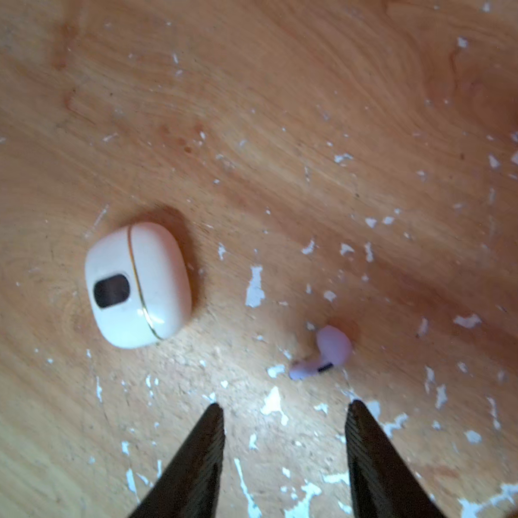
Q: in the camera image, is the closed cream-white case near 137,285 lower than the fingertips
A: No.
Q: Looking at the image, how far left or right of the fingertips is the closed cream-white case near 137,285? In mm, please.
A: 65 millimeters to the left.
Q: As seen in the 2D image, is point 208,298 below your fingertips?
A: No.
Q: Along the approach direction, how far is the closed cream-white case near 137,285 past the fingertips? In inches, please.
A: 2 inches.
